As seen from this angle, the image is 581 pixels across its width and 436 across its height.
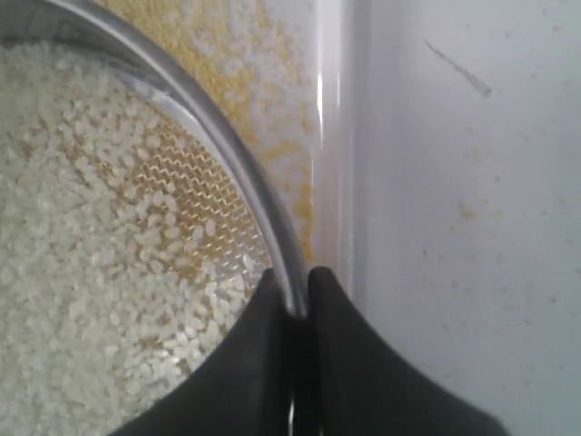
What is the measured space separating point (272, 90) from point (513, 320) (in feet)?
0.473

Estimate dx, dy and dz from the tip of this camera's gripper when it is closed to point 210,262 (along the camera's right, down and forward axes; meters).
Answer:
(-0.025, -0.011, 0.027)

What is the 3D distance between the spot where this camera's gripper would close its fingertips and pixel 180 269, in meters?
0.046

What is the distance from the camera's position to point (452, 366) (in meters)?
0.196

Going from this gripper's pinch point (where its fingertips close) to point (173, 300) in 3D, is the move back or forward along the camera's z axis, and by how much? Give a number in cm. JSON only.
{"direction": "forward", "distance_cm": 2.8}

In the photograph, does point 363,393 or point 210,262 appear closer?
point 363,393

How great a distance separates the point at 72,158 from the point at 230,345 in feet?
0.339

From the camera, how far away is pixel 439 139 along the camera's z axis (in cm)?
19.7

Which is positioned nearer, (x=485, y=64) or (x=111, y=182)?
(x=111, y=182)

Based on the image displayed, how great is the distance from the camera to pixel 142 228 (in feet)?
0.495

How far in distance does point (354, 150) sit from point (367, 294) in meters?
0.064

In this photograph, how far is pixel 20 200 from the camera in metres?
0.156

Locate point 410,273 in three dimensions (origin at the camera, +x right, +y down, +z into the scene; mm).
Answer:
(53, 33, 197)

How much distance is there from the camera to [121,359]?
0.148 meters

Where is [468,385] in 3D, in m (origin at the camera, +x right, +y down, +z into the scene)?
(0.078, 0.081, 0.195)

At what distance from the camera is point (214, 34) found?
203mm

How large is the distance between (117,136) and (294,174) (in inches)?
3.03

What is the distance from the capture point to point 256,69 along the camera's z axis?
20.1 cm

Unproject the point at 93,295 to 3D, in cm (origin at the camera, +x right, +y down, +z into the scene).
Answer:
(-6.6, 3.2, 15.2)

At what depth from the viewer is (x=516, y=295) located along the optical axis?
19.4 cm

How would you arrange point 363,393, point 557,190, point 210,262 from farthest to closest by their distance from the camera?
point 557,190
point 210,262
point 363,393

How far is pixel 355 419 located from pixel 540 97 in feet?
0.590

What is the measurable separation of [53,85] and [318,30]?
109 mm

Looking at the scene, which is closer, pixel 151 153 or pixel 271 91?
pixel 151 153

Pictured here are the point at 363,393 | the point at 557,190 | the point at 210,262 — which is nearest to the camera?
the point at 363,393

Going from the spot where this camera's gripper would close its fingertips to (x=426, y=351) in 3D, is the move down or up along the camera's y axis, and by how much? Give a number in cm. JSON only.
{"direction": "down", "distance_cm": 3.4}

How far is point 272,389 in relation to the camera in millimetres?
72
